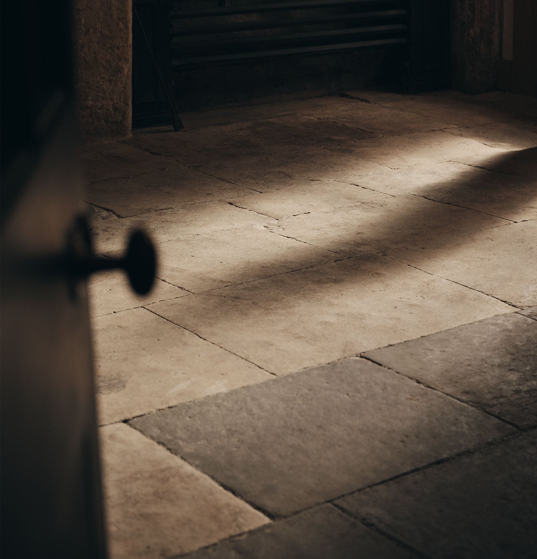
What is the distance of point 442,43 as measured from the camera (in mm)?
9445

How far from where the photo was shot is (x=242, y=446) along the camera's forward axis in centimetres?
280

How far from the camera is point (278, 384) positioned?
3246mm

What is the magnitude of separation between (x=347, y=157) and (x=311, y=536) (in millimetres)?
4909

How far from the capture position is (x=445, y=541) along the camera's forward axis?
90.9 inches

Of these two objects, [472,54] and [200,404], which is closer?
[200,404]

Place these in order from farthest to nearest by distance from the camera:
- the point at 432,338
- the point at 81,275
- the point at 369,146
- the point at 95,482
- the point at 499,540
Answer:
the point at 369,146, the point at 432,338, the point at 499,540, the point at 95,482, the point at 81,275

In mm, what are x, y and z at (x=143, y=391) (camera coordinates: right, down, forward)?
(-494, 443, 3205)

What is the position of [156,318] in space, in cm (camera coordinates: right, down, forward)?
(-54, 19, 392)

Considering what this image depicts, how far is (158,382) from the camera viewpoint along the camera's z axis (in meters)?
3.28

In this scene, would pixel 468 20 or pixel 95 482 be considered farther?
pixel 468 20

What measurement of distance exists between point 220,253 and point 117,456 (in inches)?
86.5

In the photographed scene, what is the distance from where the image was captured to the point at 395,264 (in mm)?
4605

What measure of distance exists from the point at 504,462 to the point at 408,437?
333 millimetres

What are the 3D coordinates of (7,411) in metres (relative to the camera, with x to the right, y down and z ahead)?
(-0.28, 0.14, 0.86)

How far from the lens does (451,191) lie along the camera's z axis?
598 cm

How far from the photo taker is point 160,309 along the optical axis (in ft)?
13.1

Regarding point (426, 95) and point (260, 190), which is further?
point (426, 95)

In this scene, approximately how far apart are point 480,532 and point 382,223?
3.15 meters

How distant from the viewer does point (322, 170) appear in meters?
6.50

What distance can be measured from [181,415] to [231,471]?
1.41 feet

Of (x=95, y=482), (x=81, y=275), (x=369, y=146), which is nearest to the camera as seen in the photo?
(x=81, y=275)

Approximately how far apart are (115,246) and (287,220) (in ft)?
3.84
